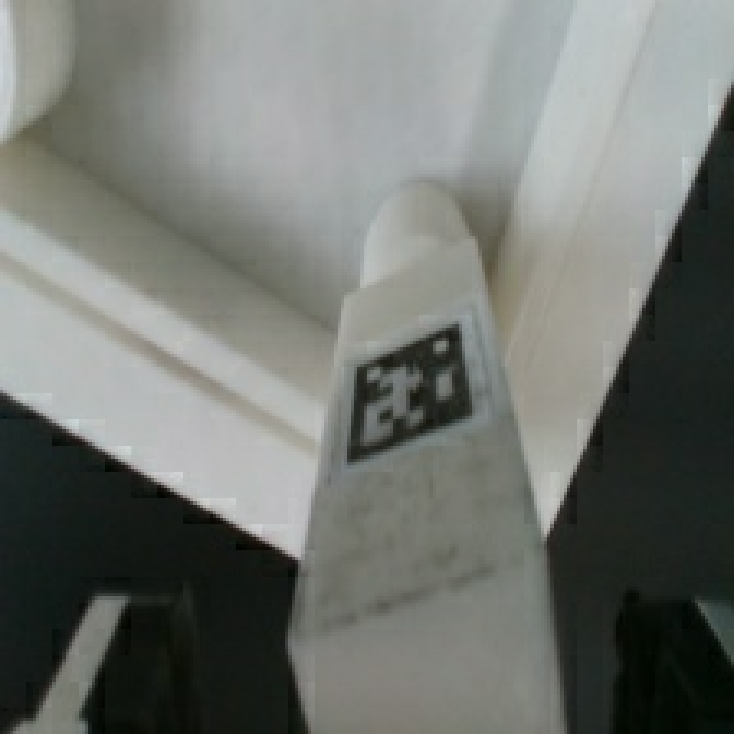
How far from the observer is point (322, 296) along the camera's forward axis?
0.494 ft

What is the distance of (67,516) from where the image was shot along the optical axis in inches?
6.99

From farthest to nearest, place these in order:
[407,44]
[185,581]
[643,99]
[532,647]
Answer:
[185,581], [407,44], [643,99], [532,647]

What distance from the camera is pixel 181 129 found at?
139 millimetres

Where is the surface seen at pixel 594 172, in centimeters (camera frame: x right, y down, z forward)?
(5.0, -2.4, 11.8)

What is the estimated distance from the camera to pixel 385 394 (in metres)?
0.086

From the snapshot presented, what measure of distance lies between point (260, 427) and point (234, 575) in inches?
2.48

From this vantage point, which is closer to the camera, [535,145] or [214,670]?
[535,145]

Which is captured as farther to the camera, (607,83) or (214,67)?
(214,67)

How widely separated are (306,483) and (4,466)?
4.32 inches

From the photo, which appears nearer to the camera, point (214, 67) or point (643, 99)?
point (643, 99)

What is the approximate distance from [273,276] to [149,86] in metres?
0.042

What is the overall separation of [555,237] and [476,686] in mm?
79

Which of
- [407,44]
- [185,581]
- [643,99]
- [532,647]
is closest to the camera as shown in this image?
[532,647]

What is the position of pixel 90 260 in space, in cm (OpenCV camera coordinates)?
(-6.8, -1.4, 12.6)

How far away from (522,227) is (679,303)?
0.056 meters

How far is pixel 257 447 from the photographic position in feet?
0.444

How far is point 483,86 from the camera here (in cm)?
13.6

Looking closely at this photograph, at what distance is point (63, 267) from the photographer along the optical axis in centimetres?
12.4

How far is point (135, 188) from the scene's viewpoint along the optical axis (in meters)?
0.143

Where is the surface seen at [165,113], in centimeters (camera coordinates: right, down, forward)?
(-5.5, -3.7, 13.8)

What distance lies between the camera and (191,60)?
0.134 m
